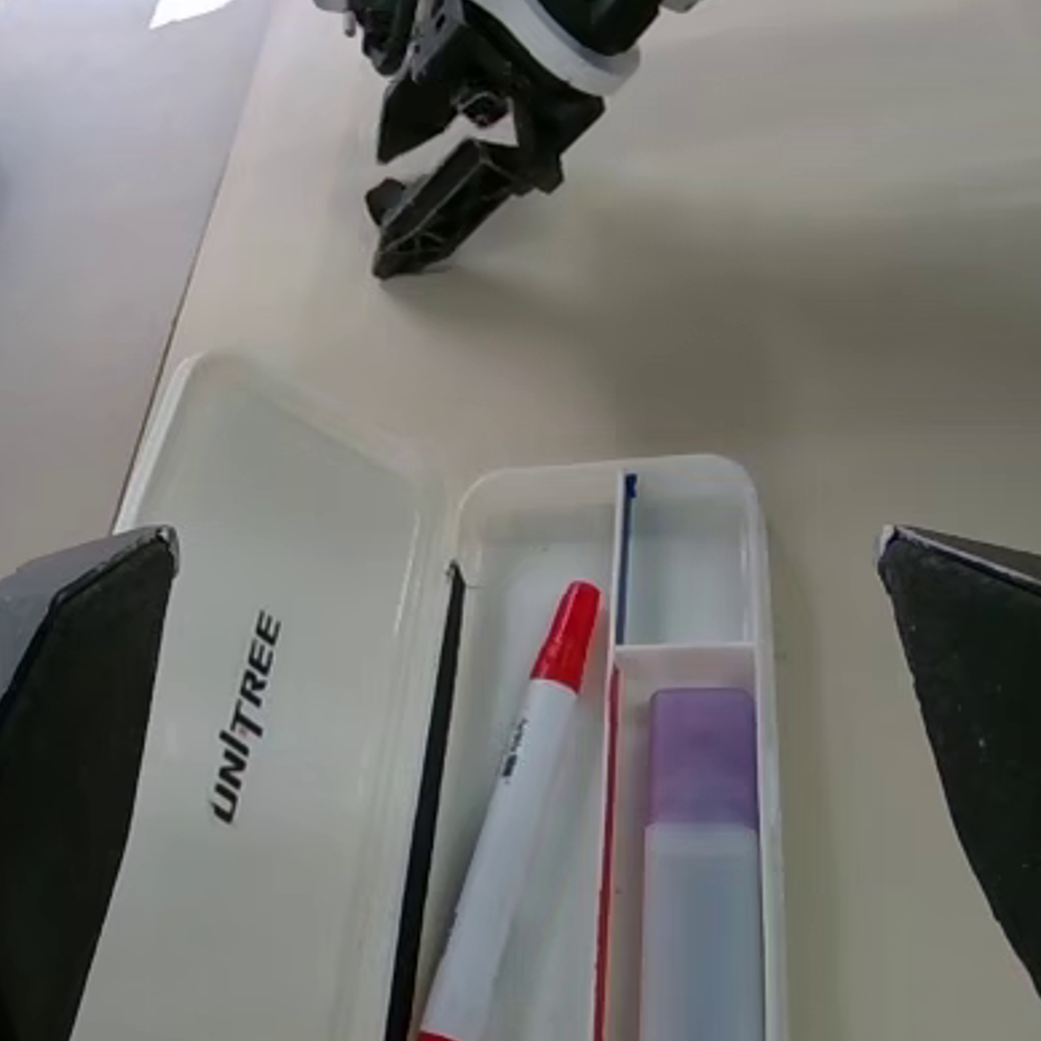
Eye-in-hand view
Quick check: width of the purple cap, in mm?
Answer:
24 millimetres
